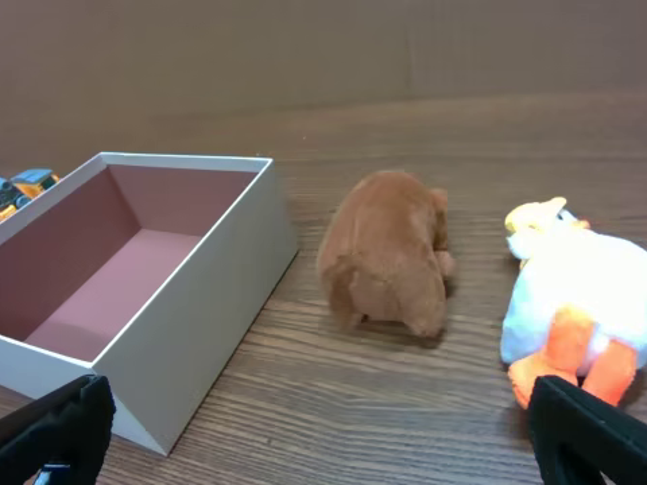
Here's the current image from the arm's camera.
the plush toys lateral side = right
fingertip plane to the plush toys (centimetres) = 15.5
